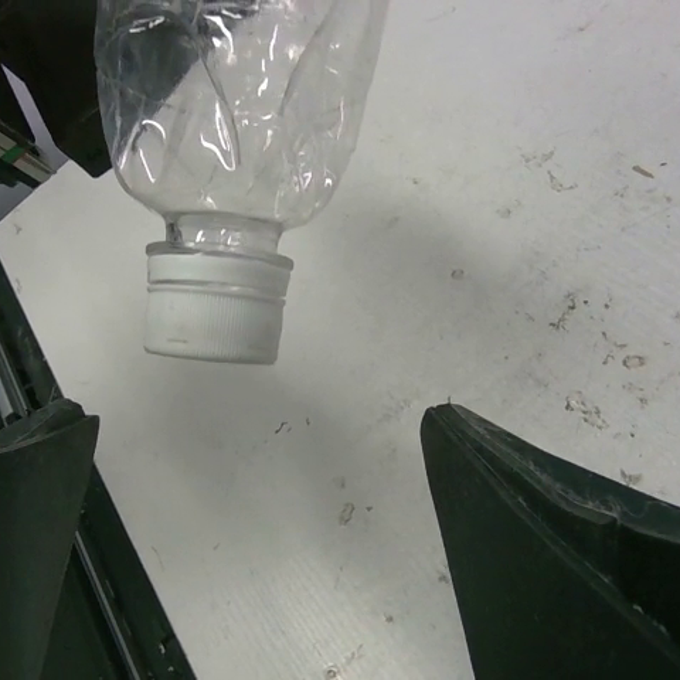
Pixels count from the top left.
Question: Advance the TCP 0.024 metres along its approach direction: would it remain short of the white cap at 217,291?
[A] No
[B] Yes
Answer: [A]

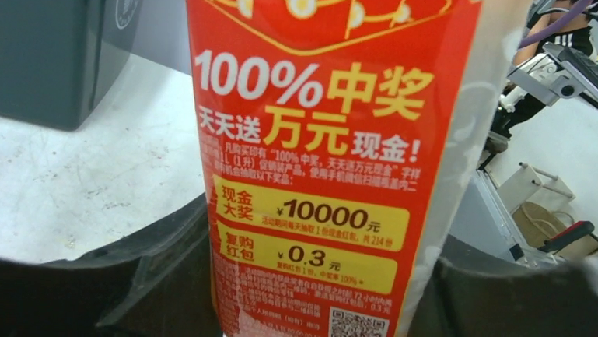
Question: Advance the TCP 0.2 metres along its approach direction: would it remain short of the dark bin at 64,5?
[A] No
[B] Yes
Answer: [B]

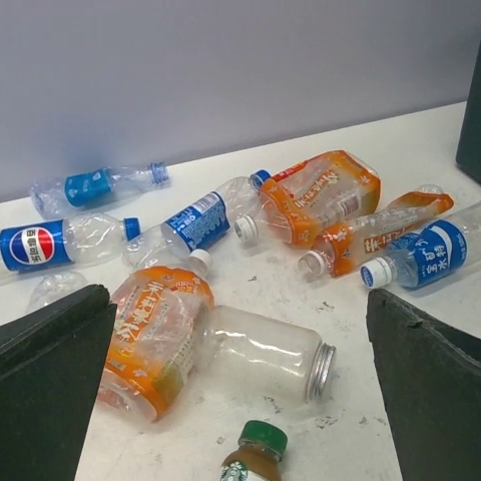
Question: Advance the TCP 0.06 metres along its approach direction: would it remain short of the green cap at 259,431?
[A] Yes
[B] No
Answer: [B]

